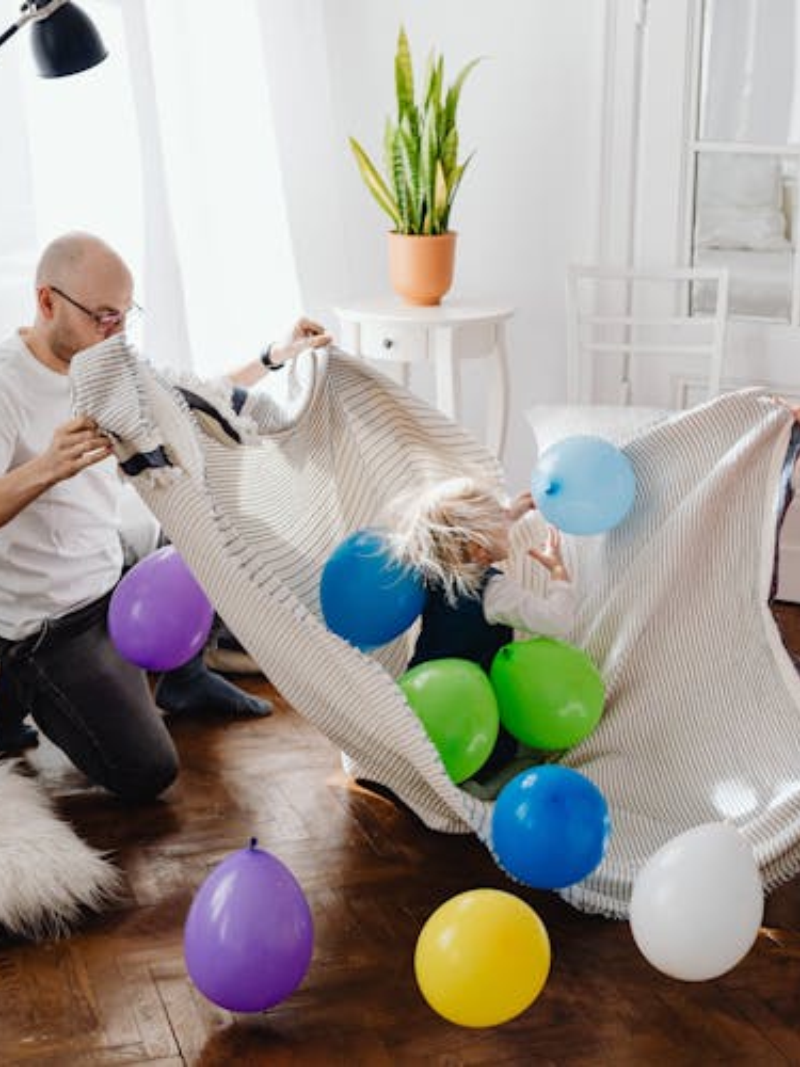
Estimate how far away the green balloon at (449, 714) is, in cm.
266.8
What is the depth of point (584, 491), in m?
2.814
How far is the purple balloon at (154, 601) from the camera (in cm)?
302.7
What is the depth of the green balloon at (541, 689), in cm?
277.1
